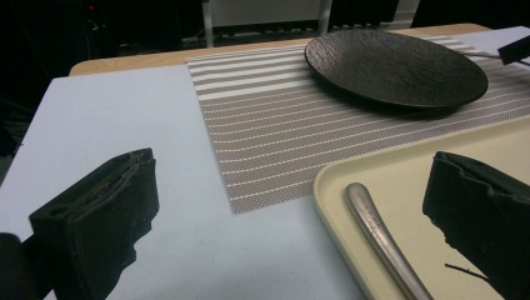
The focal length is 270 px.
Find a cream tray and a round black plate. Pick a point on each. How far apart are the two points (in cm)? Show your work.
Cream tray: at (389, 169), depth ≈ 21.7 cm
Round black plate: at (393, 64), depth ≈ 35.3 cm
Gap in the image plane ≈ 14.5 cm
Depth gap = 35.3 - 21.7 = 13.6 cm
Total distance = √(gap in the image plane² + depth gap²) = √(14.5² + 13.6²) = 19.9 cm
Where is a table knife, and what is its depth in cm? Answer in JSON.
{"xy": [380, 239], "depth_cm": 16.8}
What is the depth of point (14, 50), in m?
0.971
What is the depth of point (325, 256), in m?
0.165
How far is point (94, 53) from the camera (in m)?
1.235
